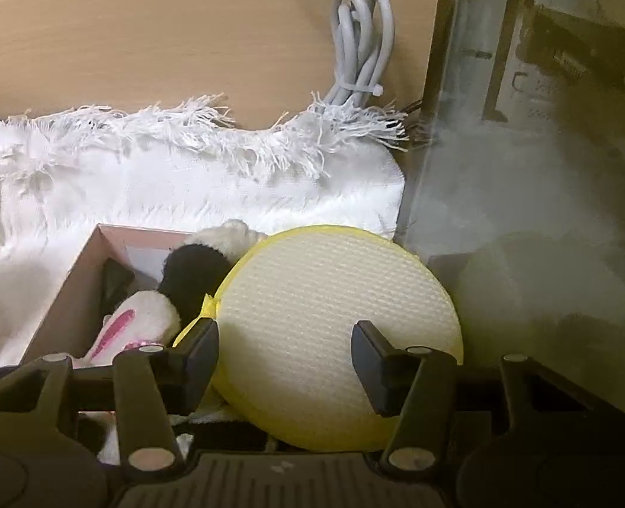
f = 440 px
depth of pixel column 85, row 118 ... 31.0 cm
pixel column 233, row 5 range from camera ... 26.7 cm
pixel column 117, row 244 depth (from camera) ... 25.4 cm
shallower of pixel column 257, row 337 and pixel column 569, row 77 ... pixel column 257, row 337
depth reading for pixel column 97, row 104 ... 31.2 cm
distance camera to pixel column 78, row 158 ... 30.7 cm
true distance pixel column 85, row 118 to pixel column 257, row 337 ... 27.1 cm
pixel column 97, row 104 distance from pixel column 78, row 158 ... 4.8 cm
